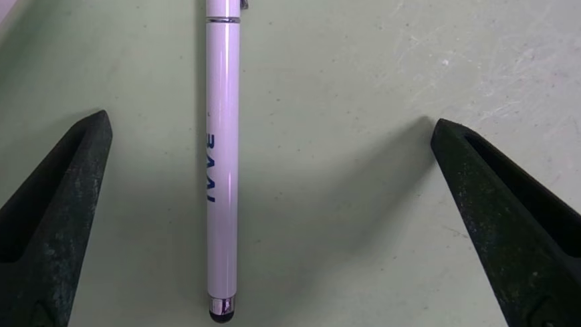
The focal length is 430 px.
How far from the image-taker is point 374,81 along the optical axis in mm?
129

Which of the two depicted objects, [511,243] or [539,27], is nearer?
[511,243]

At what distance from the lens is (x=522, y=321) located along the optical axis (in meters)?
0.09

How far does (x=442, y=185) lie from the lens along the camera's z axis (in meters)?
0.14

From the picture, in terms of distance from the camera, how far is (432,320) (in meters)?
0.15

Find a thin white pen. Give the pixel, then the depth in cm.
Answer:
[224,137], 12.0 cm

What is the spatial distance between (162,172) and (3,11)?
0.213ft

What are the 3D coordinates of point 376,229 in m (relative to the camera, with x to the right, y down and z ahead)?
(0.027, 0.021, 0.142)

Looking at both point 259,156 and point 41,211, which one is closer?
point 41,211

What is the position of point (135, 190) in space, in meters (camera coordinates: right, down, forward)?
(-0.048, 0.008, 0.129)

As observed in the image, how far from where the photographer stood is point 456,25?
0.421 ft

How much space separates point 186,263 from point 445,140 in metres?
0.09

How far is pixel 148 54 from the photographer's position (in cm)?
11.9

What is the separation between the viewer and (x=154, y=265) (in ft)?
0.45

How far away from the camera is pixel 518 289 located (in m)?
0.09

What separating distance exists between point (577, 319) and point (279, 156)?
3.13 inches

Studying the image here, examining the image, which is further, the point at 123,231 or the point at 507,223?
the point at 123,231
